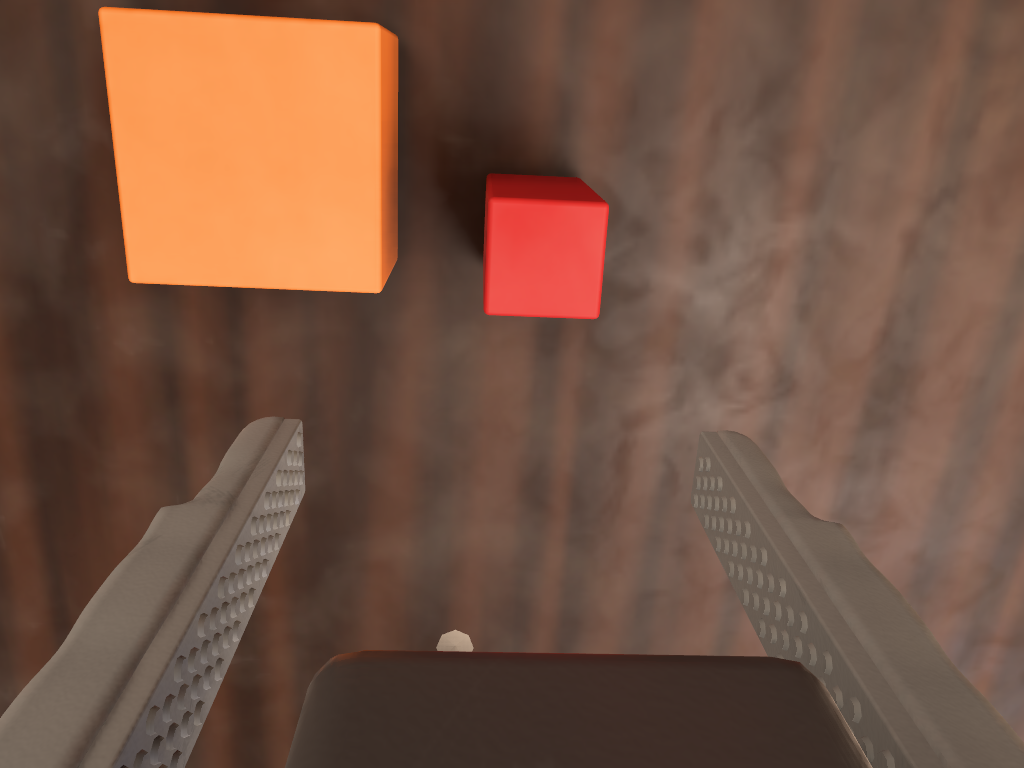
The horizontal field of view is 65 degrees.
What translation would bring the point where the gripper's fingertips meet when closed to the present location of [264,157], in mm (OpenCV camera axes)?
(-82, -93, 105)

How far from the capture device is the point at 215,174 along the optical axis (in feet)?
0.900

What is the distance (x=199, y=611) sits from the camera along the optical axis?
104 mm

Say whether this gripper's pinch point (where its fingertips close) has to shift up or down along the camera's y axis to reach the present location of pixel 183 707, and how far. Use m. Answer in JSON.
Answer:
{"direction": "down", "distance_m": 0.023}

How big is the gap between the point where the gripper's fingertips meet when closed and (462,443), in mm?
211

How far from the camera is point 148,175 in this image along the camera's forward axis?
0.274m

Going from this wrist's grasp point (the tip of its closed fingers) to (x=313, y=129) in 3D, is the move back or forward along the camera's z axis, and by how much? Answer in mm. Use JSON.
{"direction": "forward", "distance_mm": 103}

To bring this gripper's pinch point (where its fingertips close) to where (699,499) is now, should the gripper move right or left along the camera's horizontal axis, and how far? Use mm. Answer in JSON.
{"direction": "right", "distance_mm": 40}

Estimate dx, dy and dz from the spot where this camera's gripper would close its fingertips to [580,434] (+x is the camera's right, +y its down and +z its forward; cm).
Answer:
(3.4, 0.8, 21.0)

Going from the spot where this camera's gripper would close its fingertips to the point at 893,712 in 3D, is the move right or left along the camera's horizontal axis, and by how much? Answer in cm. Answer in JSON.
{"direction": "right", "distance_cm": 4.6}

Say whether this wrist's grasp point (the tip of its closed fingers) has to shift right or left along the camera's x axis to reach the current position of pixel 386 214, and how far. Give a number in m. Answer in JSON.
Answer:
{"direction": "left", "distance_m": 0.044}

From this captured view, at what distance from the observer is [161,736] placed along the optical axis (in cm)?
9.1

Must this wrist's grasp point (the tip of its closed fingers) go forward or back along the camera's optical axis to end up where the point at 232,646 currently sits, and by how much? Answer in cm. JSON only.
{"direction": "back", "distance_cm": 4.9}

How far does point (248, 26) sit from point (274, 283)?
0.084 meters

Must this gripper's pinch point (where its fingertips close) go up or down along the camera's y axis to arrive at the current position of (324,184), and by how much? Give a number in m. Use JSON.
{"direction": "up", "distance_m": 0.085}

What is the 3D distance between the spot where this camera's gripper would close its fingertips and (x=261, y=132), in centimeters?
16.5

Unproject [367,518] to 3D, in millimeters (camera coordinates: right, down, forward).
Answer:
(-70, 65, 389)

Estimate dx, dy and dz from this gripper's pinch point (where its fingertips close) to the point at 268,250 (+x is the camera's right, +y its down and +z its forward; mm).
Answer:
(-84, -63, 116)

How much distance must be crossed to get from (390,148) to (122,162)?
9.2 cm

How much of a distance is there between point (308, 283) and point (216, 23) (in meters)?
0.088
